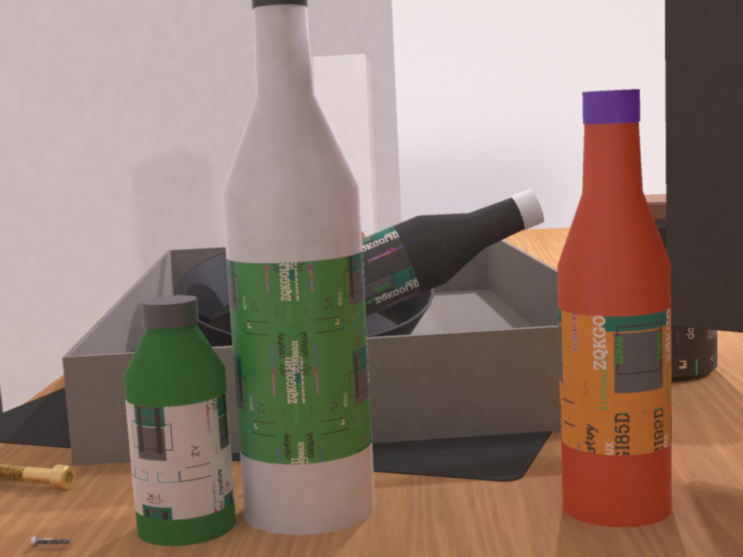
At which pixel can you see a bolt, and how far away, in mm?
(49, 541), 574 mm

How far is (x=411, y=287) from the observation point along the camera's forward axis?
842 mm

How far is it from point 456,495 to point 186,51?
389.7 centimetres

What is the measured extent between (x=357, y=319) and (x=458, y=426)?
0.607 ft

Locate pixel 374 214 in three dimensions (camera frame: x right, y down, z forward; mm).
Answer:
(8, -194, 3204)

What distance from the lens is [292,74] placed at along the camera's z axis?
1.839 ft

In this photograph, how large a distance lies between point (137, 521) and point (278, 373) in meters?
0.117

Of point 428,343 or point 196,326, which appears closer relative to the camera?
point 196,326

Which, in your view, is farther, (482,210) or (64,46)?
(64,46)

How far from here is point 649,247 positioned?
549 mm

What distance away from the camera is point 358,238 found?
577mm

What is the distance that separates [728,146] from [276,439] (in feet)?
1.098

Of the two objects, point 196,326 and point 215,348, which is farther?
point 215,348

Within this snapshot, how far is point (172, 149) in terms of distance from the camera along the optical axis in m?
4.231

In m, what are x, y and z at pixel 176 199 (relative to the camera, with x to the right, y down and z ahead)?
(-0.788, -0.318, 4.265)

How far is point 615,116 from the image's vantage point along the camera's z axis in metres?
0.545

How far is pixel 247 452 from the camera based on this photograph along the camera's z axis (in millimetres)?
584

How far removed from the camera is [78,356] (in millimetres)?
704
